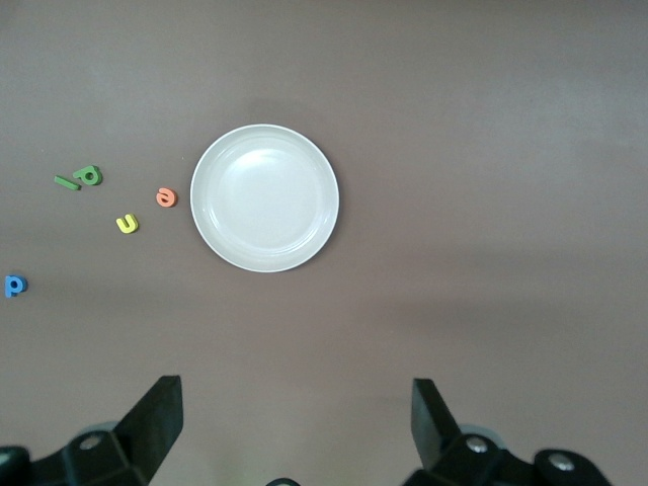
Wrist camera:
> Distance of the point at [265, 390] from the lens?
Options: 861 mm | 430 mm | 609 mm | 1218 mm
609 mm
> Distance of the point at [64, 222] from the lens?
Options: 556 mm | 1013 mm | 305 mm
556 mm
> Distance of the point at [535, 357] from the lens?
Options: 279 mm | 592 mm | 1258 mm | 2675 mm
592 mm
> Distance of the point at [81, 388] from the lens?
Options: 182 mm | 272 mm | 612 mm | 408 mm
612 mm
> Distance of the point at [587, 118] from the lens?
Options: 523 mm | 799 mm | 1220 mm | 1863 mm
523 mm
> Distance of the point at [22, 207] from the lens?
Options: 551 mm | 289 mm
551 mm
